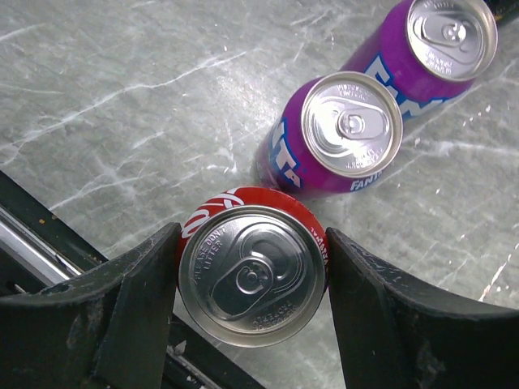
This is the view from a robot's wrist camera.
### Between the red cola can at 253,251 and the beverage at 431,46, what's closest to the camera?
The red cola can.

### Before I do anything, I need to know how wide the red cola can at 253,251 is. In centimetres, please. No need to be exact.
About 5 cm.

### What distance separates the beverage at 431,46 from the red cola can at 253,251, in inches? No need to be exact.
About 6 in.

